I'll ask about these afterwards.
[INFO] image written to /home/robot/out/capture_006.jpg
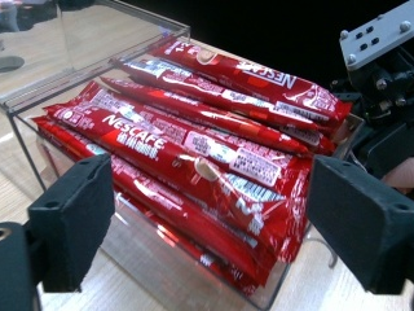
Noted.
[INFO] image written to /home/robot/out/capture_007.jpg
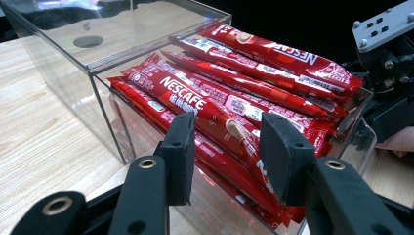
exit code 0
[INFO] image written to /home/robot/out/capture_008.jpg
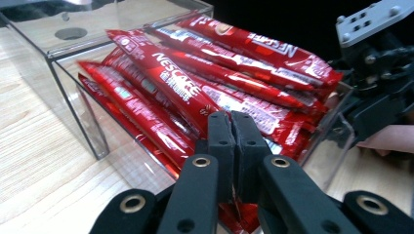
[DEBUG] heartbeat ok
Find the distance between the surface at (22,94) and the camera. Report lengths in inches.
10.0 inches
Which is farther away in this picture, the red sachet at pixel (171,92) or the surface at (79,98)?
the surface at (79,98)
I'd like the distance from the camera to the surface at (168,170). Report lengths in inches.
4.3 inches
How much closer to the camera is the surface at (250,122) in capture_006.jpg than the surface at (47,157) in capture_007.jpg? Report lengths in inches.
2.1 inches
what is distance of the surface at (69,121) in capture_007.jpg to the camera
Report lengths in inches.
9.8 inches
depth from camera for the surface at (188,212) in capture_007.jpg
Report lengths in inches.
6.8 inches
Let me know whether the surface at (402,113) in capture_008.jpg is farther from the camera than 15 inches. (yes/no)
no
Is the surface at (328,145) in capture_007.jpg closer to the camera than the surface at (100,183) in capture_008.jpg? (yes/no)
yes
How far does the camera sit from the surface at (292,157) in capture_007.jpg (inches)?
2.7 inches
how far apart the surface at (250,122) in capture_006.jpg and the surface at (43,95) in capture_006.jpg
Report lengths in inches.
4.6 inches
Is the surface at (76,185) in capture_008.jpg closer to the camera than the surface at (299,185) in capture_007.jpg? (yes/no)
no
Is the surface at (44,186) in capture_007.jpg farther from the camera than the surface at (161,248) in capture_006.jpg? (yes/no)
yes
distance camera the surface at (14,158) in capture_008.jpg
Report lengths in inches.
7.7 inches
